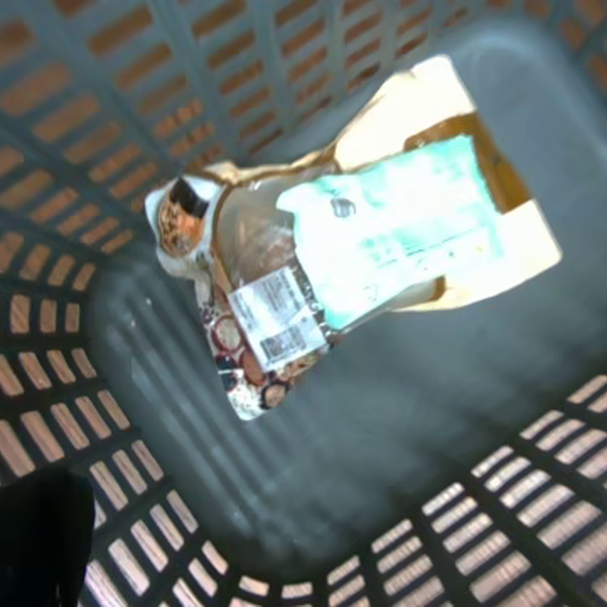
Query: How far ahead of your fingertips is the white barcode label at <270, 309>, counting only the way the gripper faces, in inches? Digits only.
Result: 7.9
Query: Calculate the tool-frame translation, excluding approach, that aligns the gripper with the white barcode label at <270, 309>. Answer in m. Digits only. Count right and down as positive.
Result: -0.043, 0.063
